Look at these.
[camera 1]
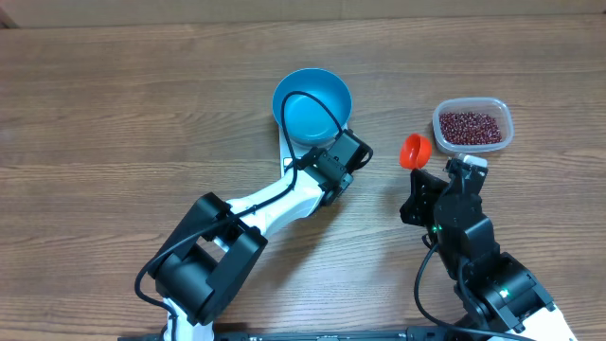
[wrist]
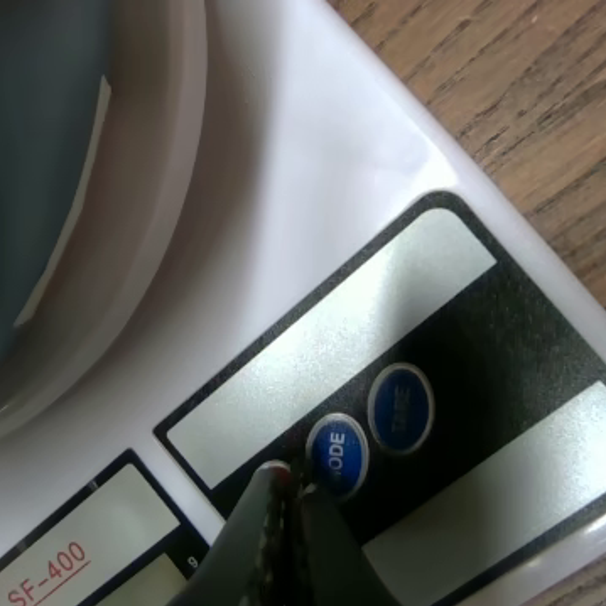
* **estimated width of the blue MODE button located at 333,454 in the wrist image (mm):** 10
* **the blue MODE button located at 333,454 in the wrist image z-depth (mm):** 95
